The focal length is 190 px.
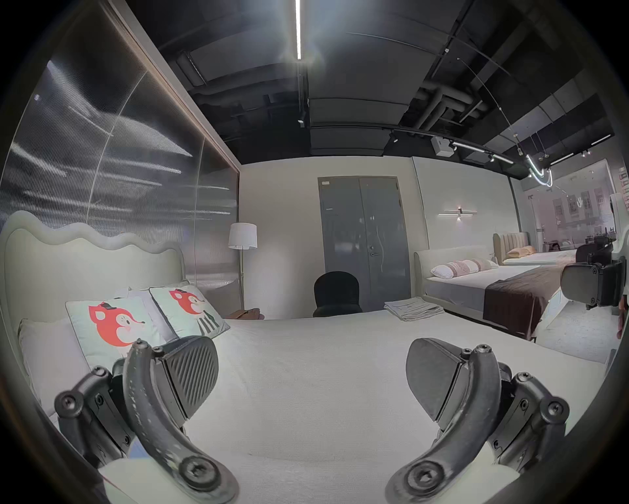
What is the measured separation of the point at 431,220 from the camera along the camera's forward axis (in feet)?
9.597

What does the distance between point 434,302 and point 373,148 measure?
2678 millimetres

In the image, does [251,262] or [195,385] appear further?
[251,262]

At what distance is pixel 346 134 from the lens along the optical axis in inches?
95.57

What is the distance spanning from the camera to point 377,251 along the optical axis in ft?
9.566

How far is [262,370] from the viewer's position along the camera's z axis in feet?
1.960

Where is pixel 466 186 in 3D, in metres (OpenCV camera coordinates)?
(3.283, -1.414, 2.996)

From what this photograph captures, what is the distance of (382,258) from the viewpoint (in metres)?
2.911

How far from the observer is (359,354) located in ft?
2.246

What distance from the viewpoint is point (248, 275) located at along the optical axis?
2780mm

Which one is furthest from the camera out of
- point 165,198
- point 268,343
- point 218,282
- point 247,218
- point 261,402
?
point 247,218

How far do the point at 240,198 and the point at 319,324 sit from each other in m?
2.585

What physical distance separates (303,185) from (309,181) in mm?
125

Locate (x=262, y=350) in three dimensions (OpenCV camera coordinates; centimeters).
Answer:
(-24.5, 46.6, 77.3)

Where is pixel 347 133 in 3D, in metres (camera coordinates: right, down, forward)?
(0.485, -1.775, 2.416)

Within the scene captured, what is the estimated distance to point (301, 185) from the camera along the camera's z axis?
2.958m

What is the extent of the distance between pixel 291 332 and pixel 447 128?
16.615ft

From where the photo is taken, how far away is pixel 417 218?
2.956 metres

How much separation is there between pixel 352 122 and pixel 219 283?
278.2cm

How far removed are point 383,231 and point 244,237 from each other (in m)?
2.133

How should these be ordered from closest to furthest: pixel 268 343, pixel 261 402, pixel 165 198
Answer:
pixel 261 402
pixel 268 343
pixel 165 198

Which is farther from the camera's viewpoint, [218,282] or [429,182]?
[429,182]

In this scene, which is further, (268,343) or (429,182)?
(429,182)
